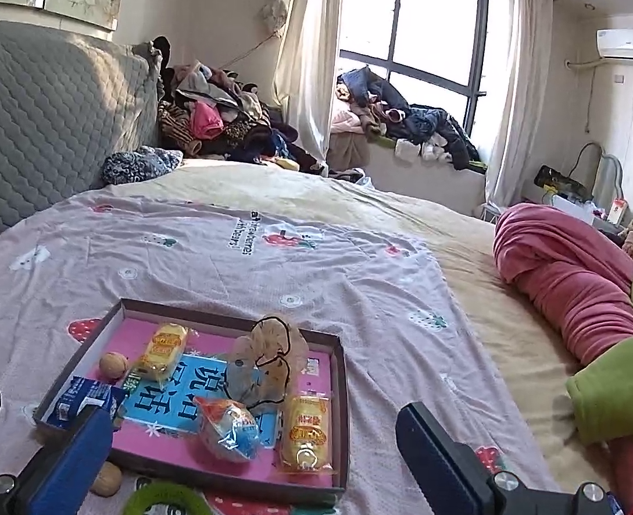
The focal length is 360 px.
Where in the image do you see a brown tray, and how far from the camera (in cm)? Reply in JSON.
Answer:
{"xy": [237, 483], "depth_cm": 24.8}

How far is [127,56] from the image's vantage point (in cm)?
128.3

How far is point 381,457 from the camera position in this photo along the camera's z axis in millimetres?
326

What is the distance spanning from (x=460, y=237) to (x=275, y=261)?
2.714ft

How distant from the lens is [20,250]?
1.685ft

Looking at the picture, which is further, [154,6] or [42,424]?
[154,6]

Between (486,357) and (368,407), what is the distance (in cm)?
26.0

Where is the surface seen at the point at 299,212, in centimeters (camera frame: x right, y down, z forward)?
(-4.8, -13.4, 105.5)

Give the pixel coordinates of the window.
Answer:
(435, 20)

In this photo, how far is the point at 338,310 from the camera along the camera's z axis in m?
0.56

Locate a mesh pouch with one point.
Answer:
(268,364)

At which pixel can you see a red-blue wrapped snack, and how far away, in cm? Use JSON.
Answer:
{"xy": [232, 429], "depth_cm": 27.2}

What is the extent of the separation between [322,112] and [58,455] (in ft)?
8.54

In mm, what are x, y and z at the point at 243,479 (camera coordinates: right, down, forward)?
(-54, 179, 246)

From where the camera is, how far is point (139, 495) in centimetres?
21.6

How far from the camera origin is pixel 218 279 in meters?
0.57

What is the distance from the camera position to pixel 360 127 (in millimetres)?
2596

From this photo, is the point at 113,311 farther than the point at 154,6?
No

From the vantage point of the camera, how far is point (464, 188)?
110.04 inches

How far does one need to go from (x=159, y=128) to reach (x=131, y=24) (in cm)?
69.0

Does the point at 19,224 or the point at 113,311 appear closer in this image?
the point at 113,311
